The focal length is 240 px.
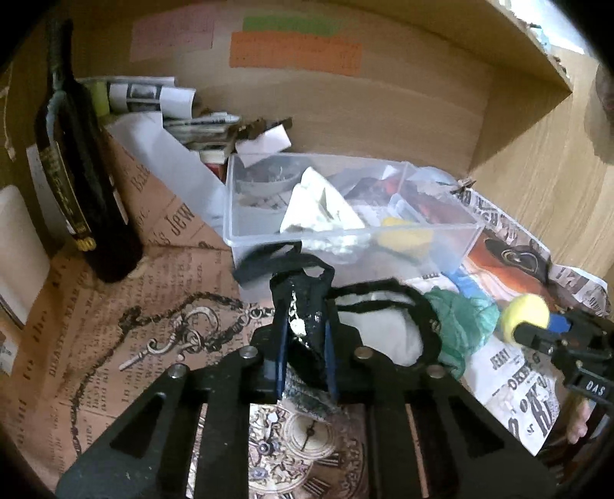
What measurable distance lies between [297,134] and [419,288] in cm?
30.4

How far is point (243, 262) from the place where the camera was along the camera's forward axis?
0.15 meters

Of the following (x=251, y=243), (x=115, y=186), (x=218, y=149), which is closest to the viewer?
(x=251, y=243)

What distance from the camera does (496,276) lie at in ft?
0.81

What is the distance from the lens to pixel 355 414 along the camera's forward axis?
0.12 metres

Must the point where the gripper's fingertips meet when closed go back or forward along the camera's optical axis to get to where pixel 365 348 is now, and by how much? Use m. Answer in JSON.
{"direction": "back", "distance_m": 0.051}

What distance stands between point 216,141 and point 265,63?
16.6 centimetres

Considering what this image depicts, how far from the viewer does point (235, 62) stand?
0.27 m

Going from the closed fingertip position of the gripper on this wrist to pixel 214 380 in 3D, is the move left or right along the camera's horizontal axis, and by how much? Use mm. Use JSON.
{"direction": "left", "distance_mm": 29}

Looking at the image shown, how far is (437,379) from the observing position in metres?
0.06

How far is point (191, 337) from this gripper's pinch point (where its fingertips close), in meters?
0.10

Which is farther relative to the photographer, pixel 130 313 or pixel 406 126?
pixel 406 126

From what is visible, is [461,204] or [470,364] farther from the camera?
[461,204]

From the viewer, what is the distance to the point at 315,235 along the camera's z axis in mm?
156

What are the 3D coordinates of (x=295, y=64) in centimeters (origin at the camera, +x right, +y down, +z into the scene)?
(-1.7, -28.5, 28.6)

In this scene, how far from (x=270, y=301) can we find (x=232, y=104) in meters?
0.31

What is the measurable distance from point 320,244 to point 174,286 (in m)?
0.15

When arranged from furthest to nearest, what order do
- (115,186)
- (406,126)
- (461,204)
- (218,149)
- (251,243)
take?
(406,126) → (218,149) → (461,204) → (115,186) → (251,243)

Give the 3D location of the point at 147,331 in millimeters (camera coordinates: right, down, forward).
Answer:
(-132, 69, 153)

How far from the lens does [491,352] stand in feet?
0.52

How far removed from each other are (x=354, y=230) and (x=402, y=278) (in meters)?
0.10

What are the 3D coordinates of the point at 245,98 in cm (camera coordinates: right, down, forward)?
(-9.6, -23.6, 30.9)

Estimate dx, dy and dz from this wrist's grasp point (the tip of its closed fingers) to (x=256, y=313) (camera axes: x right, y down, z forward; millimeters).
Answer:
(-41, 19, 57)

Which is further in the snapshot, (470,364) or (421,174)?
(421,174)

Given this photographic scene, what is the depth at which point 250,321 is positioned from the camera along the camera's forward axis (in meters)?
0.18

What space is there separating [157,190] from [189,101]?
10.3cm

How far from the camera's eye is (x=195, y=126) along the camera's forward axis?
0.741ft
